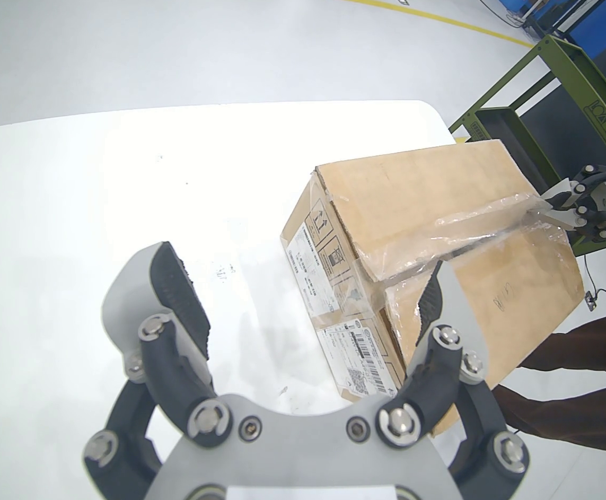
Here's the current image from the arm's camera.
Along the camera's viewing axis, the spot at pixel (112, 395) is 26.0 cm out.
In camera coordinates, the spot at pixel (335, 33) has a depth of 172.1 cm.
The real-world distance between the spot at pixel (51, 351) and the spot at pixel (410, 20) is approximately 317.9 cm.
